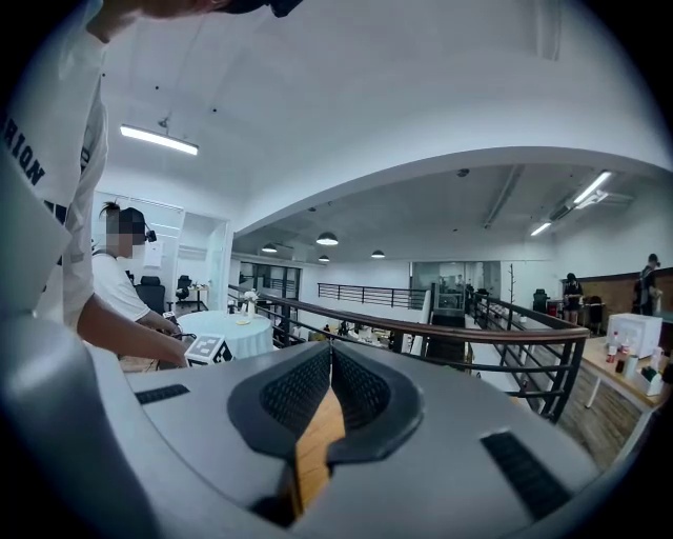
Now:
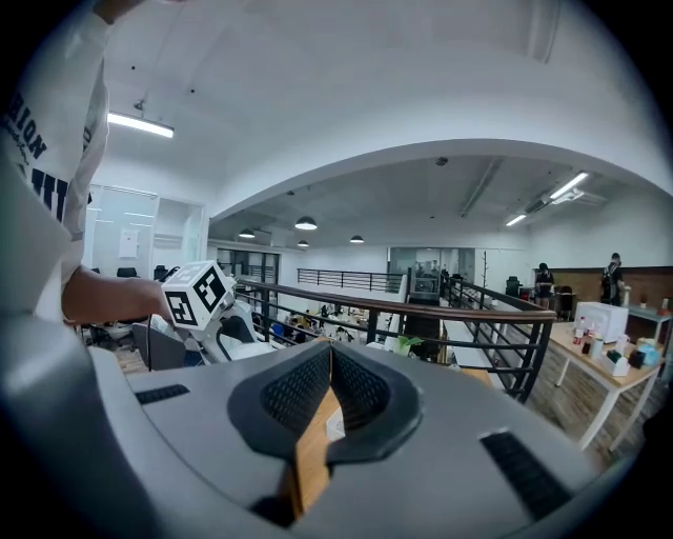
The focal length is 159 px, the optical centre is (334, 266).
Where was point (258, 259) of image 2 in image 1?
[279, 273]
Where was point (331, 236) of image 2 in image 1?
[352, 251]
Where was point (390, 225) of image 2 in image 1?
[412, 240]
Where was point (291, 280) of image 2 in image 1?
[312, 294]
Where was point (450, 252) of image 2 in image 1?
[475, 265]
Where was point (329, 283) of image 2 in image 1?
[350, 299]
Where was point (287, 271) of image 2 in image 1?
[308, 285]
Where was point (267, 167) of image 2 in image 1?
[289, 185]
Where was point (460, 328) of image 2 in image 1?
[486, 348]
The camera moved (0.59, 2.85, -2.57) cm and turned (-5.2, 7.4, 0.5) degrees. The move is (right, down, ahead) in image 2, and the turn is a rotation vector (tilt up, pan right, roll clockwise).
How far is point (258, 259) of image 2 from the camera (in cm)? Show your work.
In image 1: (279, 273)
Lens distortion: small
Corrected for the turn = (279, 273) rotated by (5.2, -7.4, -0.5) degrees = (255, 259)
Shift in x = 255 − 258 = -3 px, too small to triangulate
Depth by eye ≈ 594.8 cm
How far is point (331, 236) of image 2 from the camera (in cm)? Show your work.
In image 1: (352, 251)
Lens distortion: small
Corrected for the turn = (352, 251) rotated by (5.2, -7.4, -0.5) degrees = (331, 236)
Shift in x = 331 − 331 = 0 px, too small to triangulate
Depth by eye ≈ 557.0 cm
